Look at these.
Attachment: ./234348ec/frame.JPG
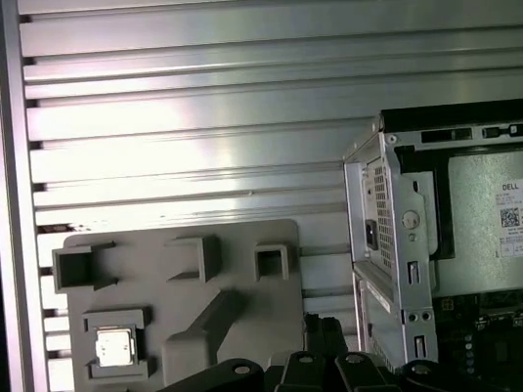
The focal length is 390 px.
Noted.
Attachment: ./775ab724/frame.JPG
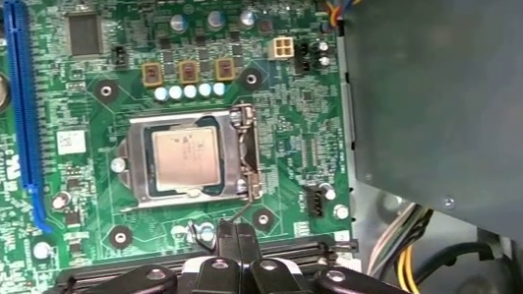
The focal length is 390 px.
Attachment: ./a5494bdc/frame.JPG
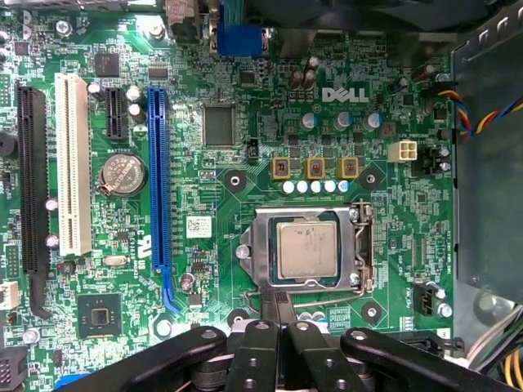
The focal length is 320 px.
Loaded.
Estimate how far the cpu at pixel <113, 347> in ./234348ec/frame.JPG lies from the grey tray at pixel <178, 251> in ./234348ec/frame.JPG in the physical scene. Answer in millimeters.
approx. 103mm

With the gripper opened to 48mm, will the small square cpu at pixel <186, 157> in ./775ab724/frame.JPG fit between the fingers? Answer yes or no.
yes

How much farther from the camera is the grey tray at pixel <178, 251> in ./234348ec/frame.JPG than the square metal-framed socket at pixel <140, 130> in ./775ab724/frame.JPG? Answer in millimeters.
161mm

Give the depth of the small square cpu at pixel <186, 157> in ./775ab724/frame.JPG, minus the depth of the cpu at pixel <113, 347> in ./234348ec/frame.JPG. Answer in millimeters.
-149mm

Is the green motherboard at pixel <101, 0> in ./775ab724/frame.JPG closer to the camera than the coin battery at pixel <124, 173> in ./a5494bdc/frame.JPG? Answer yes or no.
no

